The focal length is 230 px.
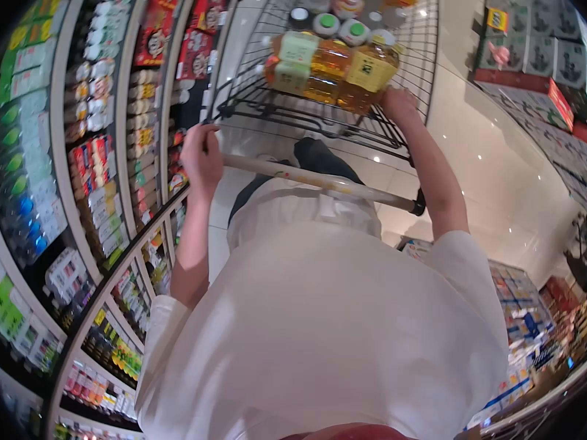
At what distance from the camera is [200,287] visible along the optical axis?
1.357 ft

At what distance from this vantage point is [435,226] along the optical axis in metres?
0.329

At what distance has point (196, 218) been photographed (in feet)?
1.356

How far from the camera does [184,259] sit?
399mm

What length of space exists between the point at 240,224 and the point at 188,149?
0.210m

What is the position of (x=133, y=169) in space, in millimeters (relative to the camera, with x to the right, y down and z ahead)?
(-643, -202, 724)

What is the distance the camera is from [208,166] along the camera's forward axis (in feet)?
1.312

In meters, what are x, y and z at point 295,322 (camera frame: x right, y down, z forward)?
(0.002, 0.106, 0.217)

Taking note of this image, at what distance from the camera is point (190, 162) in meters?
0.397

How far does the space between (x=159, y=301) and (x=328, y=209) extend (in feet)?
1.119

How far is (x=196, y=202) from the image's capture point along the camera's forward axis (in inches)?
16.32

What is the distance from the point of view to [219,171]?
412mm

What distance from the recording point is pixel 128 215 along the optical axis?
2.293 ft

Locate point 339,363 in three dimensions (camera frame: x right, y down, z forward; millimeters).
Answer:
(39, 126, 167)
